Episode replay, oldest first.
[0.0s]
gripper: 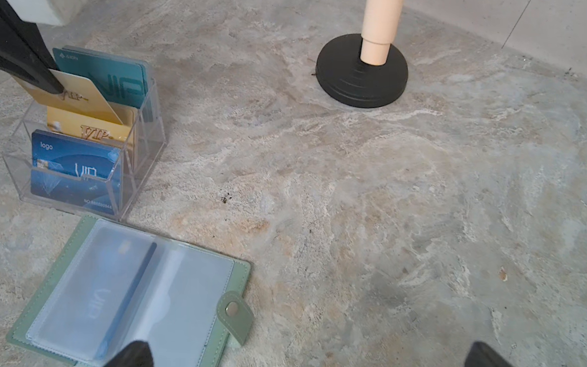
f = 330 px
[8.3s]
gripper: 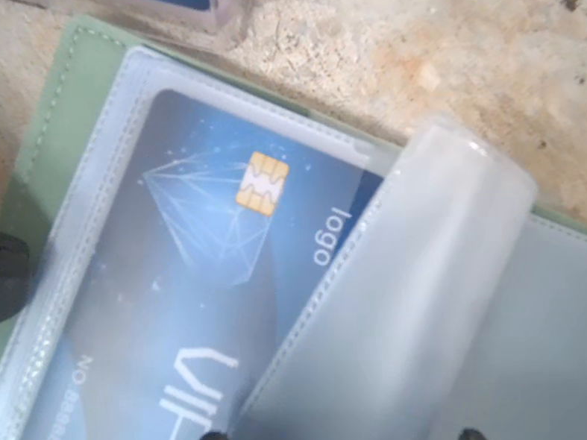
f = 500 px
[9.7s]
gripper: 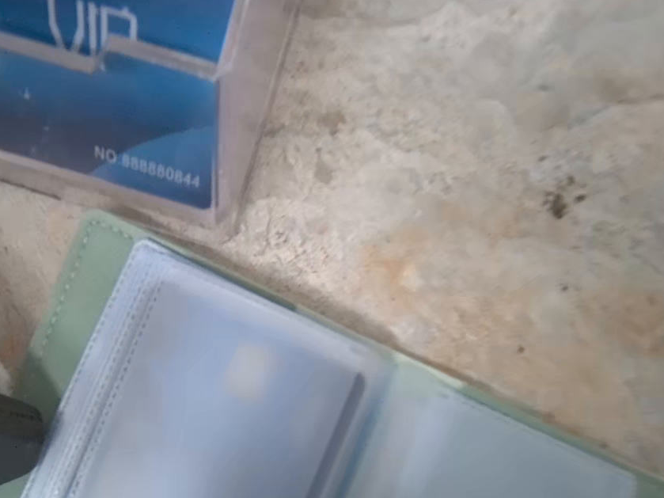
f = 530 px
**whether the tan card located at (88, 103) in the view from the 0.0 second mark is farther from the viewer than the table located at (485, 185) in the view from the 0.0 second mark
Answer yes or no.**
no

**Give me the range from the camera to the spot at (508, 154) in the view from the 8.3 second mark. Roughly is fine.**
Maybe 0.12 m.

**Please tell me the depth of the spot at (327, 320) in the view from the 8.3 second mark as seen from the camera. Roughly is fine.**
0.11 m or so.

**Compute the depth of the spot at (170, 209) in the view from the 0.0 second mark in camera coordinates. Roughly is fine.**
Close to 0.32 m.

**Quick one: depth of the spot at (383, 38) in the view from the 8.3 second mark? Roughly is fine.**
About 0.12 m from the camera.

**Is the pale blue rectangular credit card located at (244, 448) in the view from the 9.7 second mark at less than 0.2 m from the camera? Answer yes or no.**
yes

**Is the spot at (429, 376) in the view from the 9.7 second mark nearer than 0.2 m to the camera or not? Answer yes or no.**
yes

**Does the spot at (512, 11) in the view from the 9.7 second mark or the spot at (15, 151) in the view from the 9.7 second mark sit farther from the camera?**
The spot at (512, 11) in the view from the 9.7 second mark is deeper.

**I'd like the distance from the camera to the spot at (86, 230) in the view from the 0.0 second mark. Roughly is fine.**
0.30 m or so.

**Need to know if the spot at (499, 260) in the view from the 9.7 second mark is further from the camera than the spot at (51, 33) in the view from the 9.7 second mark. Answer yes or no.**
yes

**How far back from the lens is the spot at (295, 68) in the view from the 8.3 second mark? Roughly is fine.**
It's roughly 0.12 m from the lens.

